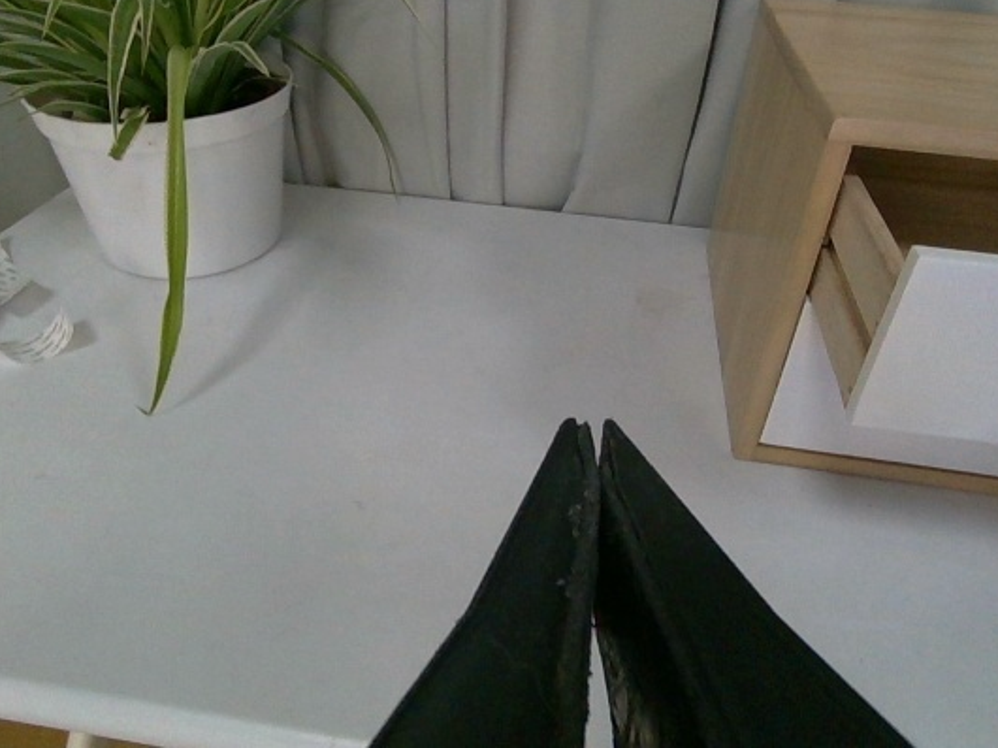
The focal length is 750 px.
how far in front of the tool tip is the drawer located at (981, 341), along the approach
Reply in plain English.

Counting only the direction the gripper points, the drawer located at (981, 341) is ahead of the jaw tips by 14.7 cm.

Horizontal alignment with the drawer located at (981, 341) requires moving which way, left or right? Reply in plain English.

The side of the gripper that the drawer located at (981, 341) is on is the right.

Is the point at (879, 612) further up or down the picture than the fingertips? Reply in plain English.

In the picture, the point at (879, 612) appears further down.

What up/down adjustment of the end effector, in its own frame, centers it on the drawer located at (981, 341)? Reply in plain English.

The TCP, moving up or down in the end effector's frame to center on the drawer located at (981, 341), needs to go 7.5 cm down.

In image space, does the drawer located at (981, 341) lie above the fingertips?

Yes.

